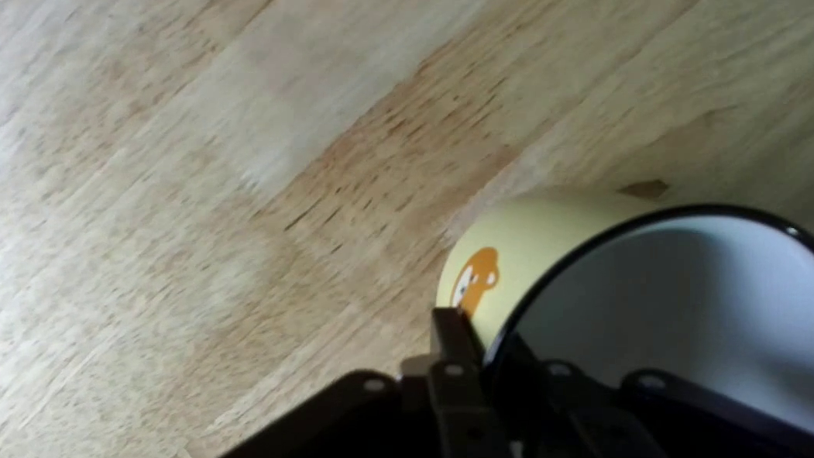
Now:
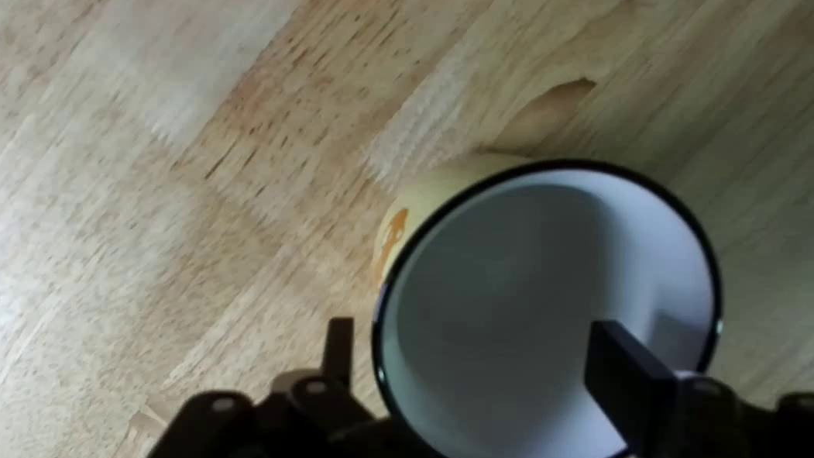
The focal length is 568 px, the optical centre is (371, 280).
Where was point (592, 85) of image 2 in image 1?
[665, 188]
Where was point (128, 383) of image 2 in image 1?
[170, 425]
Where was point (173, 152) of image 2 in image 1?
[258, 200]
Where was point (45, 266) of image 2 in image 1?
[108, 297]
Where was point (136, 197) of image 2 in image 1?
[213, 240]
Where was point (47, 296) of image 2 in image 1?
[104, 327]
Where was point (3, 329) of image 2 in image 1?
[52, 356]
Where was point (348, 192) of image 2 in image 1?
[422, 260]
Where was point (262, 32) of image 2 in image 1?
[364, 100]
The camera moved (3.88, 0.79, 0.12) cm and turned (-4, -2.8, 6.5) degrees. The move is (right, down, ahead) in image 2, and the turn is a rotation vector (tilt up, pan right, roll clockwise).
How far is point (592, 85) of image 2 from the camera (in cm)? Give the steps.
In image 1: (665, 188)
Lens distortion: small
With the camera's turn undone = (665, 188) rotated by (4, 2.8, -6.5) degrees = (691, 108)
Disparity in x = 691 - 592 = 99 px
Pixels from centre = 691 - 371 = 320 px
Depth = (focal length * move right - pixels from centre * move ahead) / disparity = (568 * 3.88 - 320 * 0.12) / 99 = (2203.84 - 38.4) / 99 = 2165.44 / 99 = 21.9 cm
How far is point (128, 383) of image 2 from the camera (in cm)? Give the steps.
In image 1: (170, 425)
Lens distortion: small
With the camera's turn undone = (170, 425) rotated by (4, 2.8, -6.5) degrees = (218, 401)
Disparity in x = 218 - 128 = 90 px
Pixels from centre = 218 - 371 = -153 px
Depth = (focal length * move right - pixels from centre * move ahead) / disparity = (568 * 3.88 - (-153) * 0.12) / 90 = (2203.84 - (-18.36)) / 90 = 2222.2 / 90 = 24.7 cm
